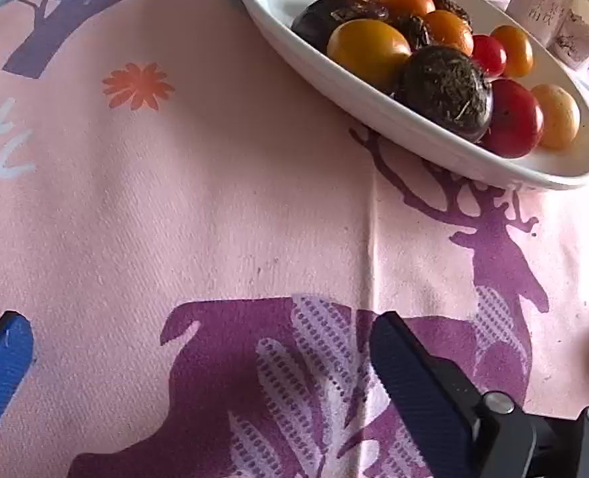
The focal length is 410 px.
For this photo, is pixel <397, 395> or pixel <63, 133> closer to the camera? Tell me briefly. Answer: Pixel <397, 395> is the nearer one.
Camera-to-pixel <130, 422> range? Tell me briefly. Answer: 9.7cm from the camera.
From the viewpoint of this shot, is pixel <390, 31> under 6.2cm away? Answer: Nope
